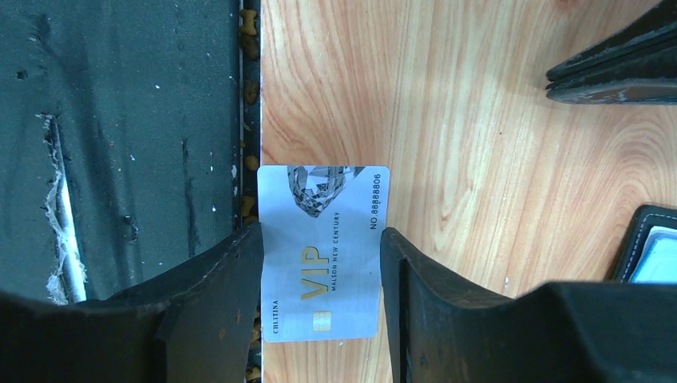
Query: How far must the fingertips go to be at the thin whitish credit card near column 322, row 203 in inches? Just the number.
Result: 0.5
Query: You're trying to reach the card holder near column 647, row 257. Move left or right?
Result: right
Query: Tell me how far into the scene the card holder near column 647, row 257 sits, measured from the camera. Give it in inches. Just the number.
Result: 6.2
